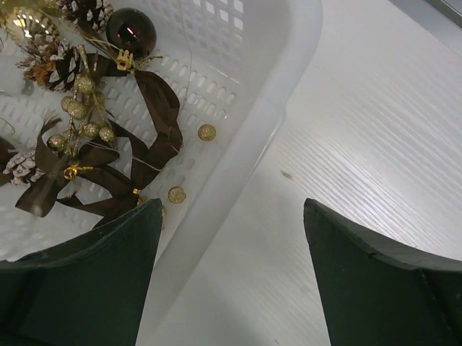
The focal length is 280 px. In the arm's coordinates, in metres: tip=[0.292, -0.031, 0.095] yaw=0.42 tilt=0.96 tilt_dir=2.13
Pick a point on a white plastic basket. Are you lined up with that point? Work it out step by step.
White plastic basket: at (238, 54)
Where the gripper would land, going straight down: (252, 201)
Gap right in the picture ≈ -0.004 m
Gap up in the picture ≈ 0.106 m
Picture right, in the arm's axes = (cos(yaw), sin(yaw)) = (cos(0.42), sin(0.42)) = (0.913, 0.408)
Picture up, in the arm's axes = (-sin(yaw), cos(yaw)) = (-0.408, 0.913)
Move = gap right · picture right + gap up · picture up = -0.004 · (0.913, 0.408) + 0.106 · (-0.408, 0.913) = (-0.047, 0.095) m
New position = tip + move = (0.292, -0.031) + (-0.047, 0.095) = (0.245, 0.064) m
Distance to move = √((-0.047)² + 0.095²) = 0.106 m
Lined up (within 0.02 m)? 0.106 ≥ 0.02, so no
